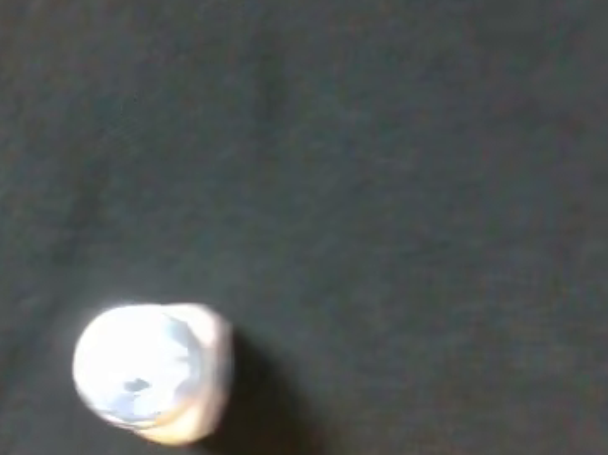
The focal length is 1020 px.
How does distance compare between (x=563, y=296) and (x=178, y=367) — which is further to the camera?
(x=563, y=296)

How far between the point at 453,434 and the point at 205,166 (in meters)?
0.127

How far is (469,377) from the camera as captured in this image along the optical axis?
1.157 ft

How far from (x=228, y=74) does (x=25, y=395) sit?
0.134 meters

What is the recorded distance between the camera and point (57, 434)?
1.141ft

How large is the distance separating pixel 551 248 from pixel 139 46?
0.164 meters

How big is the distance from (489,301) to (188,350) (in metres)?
0.121

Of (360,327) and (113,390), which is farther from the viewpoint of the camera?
(360,327)

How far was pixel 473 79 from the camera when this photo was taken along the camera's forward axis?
368 millimetres

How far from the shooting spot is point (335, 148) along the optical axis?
365 millimetres

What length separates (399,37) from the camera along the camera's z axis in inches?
14.58

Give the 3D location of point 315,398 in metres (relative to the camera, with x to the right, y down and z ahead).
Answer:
(0.004, 0.059, 0.351)

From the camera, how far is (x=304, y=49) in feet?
1.214

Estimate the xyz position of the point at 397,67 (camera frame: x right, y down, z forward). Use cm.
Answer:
(3.4, -5.7, 36.9)

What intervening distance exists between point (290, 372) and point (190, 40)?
0.125 m

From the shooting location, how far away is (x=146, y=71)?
37.0 centimetres

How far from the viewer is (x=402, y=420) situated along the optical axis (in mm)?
350

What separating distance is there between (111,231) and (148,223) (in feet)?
0.044

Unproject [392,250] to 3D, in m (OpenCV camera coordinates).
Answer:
(0.031, 0.008, 0.360)

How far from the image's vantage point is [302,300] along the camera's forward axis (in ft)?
1.170

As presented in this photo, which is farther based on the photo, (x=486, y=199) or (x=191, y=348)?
(x=486, y=199)
